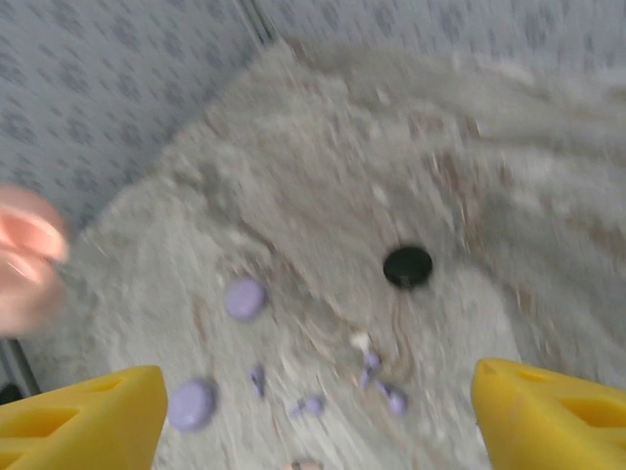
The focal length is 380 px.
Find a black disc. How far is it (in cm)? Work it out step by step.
Location: (407, 266)
Edges: (382, 267), (432, 267)
Apparent size = 432 − 382 = 50 px
Real size ≈ 4.8 cm
Depth = focal length × real size / apparent size = 380 × 4.8 / 50 = 36.5 cm
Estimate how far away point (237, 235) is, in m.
0.512
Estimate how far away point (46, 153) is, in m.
0.629
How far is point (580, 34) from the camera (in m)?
0.444
